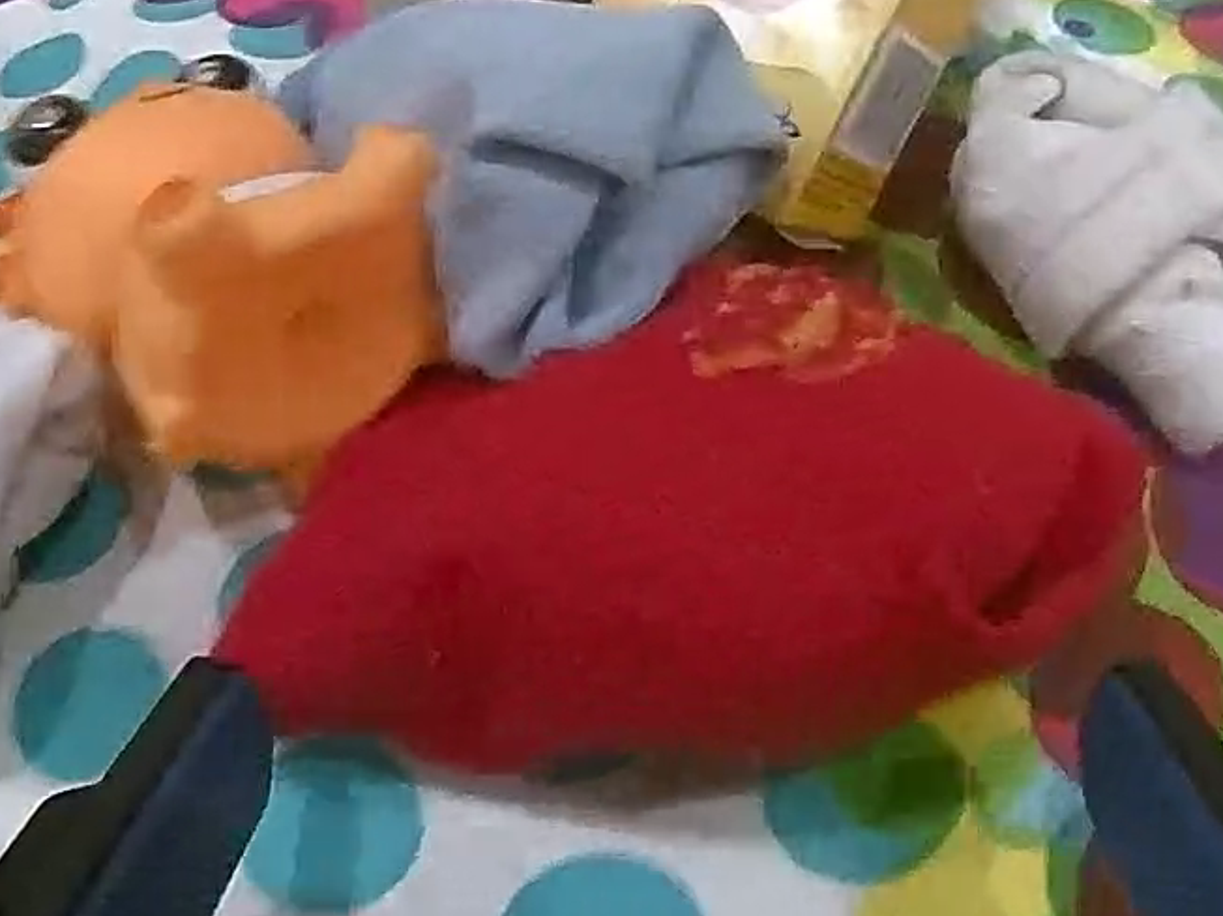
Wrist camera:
| breadth of the red cloth at <766, 521> | 5.3 centimeters. |
| object length the red cloth at <766, 521> | 9.7 centimeters. |
| the orange plush toy at <257, 293> depth (from camera) | 13.2 centimeters. |
| camera depth of the red cloth at <766, 521> | 11.6 centimeters. |
